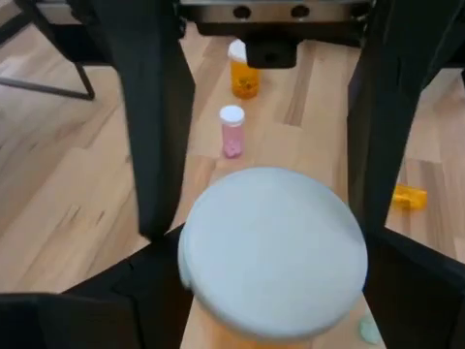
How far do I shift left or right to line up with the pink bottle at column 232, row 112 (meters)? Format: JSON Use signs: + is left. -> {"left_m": 0.024}
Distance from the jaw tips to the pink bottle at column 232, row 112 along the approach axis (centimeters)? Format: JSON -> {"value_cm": 23.9}
